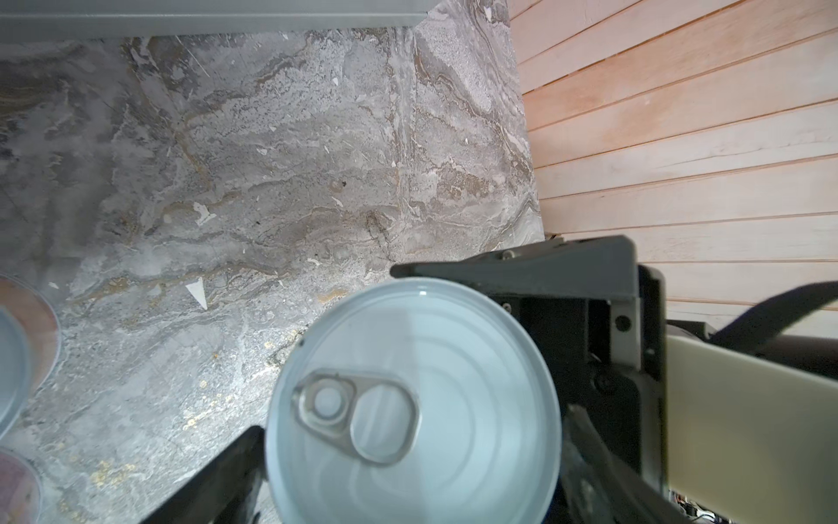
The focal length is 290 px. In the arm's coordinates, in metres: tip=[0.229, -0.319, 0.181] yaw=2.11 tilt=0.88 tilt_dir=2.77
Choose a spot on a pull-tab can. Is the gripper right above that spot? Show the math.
Pull-tab can: pixel (412, 404)
Where the gripper would land: (407, 440)
Offset right in the image ≈ -0.011 m
Offset up in the image ≈ 0.017 m
Image right, in the arm's axes = (cos(yaw), sin(yaw)) = (cos(2.11), sin(2.11)) = (-0.513, 0.858)
Image up, in the arm's axes = (-sin(yaw), cos(yaw)) = (-0.858, -0.513)
Move = offset right × image right + offset up × image up = -0.011 × (-0.513, 0.858) + 0.017 × (-0.858, -0.513) = (-0.009, -0.018) m
Goal = tip + move = (0.229, -0.319) + (-0.009, -0.018) = (0.220, -0.337) m
Length of the move = √((-0.009)² + (-0.018)²) = 0.02012 m
Lined up (within 0.02 m)? 0.02012 ≥ 0.02, so no
